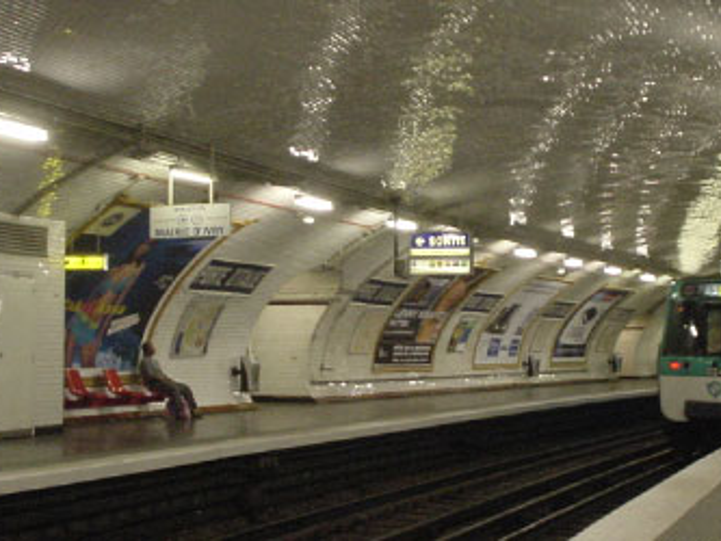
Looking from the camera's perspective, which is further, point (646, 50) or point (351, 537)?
point (351, 537)

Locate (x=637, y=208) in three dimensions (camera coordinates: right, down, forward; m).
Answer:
(4.56, -1.02, 19.16)

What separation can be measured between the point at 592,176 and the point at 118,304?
254 inches

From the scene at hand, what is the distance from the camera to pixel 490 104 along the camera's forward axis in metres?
11.0

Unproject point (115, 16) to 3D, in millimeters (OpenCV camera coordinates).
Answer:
(-1634, -1704, 7995)

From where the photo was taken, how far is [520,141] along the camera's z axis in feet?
42.6

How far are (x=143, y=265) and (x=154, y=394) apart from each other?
6.12 feet

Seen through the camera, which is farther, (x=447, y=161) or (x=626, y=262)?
(x=626, y=262)

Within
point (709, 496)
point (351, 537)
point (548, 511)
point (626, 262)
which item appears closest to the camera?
point (709, 496)

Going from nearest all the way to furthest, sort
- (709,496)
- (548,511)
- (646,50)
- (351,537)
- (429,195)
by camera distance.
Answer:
1. (709,496)
2. (646,50)
3. (351,537)
4. (548,511)
5. (429,195)

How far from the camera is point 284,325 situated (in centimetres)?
2106

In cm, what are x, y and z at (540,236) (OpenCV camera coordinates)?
(344, -64, 2242)

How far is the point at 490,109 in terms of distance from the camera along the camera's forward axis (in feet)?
36.8

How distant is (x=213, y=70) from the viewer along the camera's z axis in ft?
31.4

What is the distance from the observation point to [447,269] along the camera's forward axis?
17.3 meters

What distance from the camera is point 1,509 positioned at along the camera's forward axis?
352 inches

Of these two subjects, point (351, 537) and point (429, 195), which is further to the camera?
point (429, 195)

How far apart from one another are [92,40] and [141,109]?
7.48ft

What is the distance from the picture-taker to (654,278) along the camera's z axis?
107 feet

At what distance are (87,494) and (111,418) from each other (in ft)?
18.3

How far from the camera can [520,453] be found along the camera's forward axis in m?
19.3

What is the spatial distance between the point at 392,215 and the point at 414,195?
2.99ft

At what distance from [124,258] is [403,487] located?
180 inches
